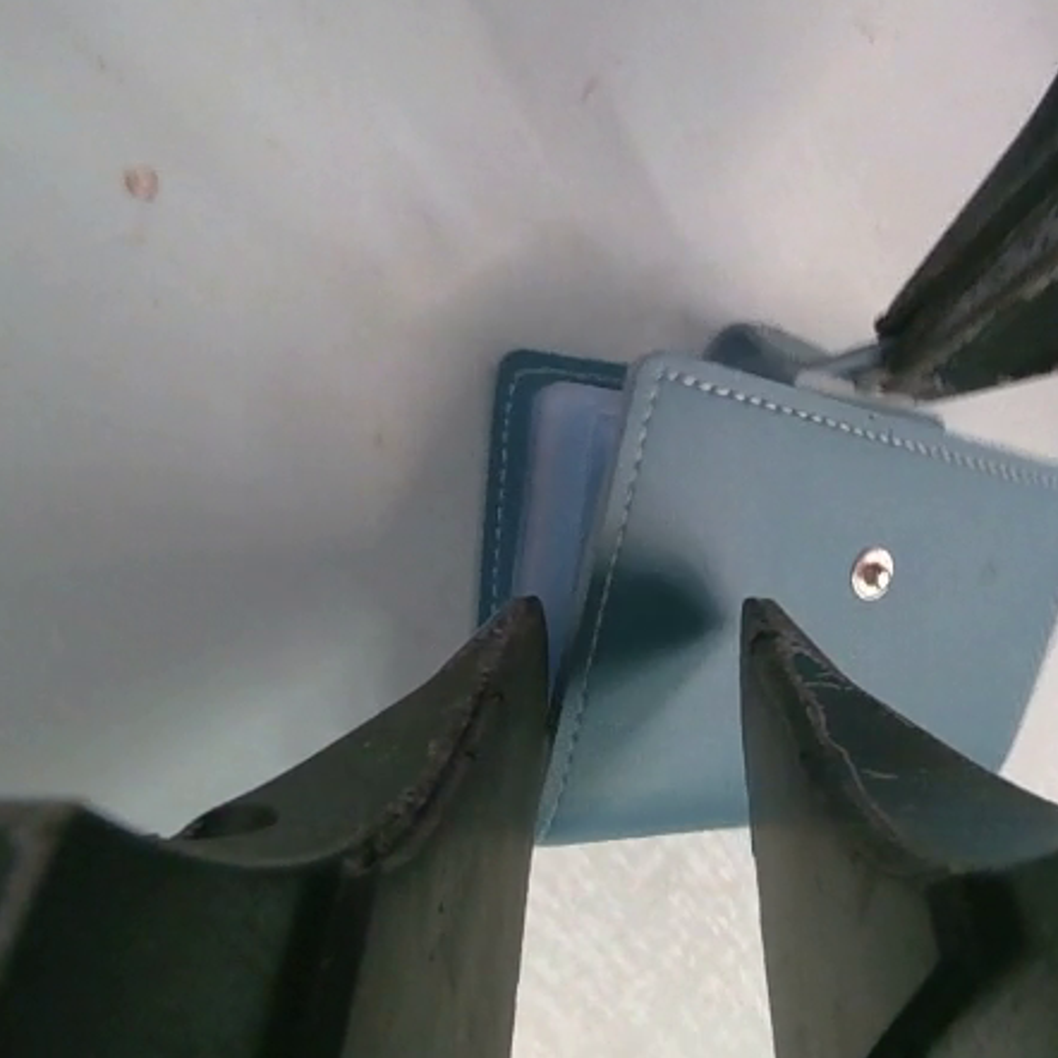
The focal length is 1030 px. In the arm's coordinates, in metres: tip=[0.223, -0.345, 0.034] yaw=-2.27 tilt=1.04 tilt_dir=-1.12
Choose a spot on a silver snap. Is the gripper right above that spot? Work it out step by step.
Silver snap: at (874, 566)
Spot straight below the gripper: (640, 621)
Error right in the image ≈ 0.041 m
Error up in the image ≈ 0.007 m
Image right, in the arm's axes = (cos(yaw), sin(yaw)) = (cos(-2.27), sin(-2.27)) = (-0.644, -0.765)
Image up, in the arm's axes = (-sin(yaw), cos(yaw)) = (0.765, -0.644)
Move = error right × image right + error up × image up = 0.041 × (-0.644, -0.765) + 0.007 × (0.765, -0.644) = (-0.021, -0.036) m
Target = tip + move = (0.223, -0.345) + (-0.021, -0.036) = (0.202, -0.381) m
Length of the move = √((-0.021)² + (-0.036)²) = 0.042 m
Lined up (within 0.02 m)? 0.042 ≥ 0.02, so no
